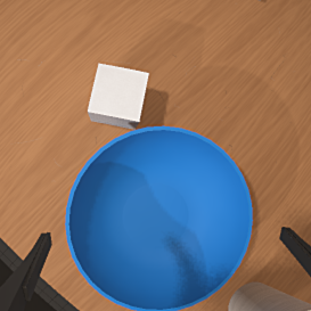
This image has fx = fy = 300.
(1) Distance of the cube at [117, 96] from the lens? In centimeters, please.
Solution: Around 22.6 cm.
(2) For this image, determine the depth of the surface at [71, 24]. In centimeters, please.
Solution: Around 26.5 cm.
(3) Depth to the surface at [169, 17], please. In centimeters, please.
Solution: Around 28.0 cm.
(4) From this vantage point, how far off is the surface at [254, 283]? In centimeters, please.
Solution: Around 27.0 cm.
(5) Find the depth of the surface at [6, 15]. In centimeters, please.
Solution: Around 25.6 cm.
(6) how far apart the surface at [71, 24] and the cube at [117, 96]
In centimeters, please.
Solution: Around 10.6 cm.
